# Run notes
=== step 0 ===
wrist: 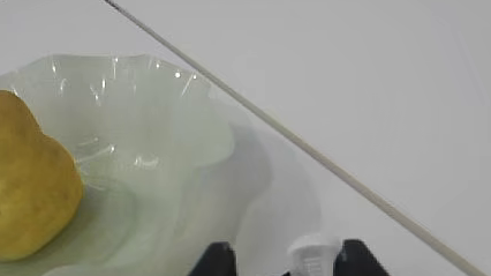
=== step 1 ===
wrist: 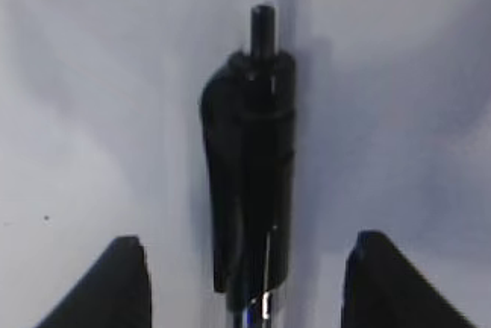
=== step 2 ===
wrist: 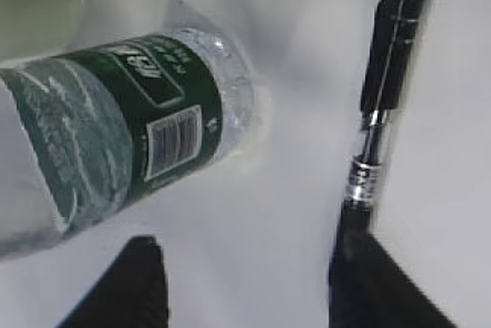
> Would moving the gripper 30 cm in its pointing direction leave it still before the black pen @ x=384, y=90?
no
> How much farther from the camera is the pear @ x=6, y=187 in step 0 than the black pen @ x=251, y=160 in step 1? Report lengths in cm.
16.3
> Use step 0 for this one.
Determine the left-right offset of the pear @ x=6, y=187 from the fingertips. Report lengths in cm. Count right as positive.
-13.6
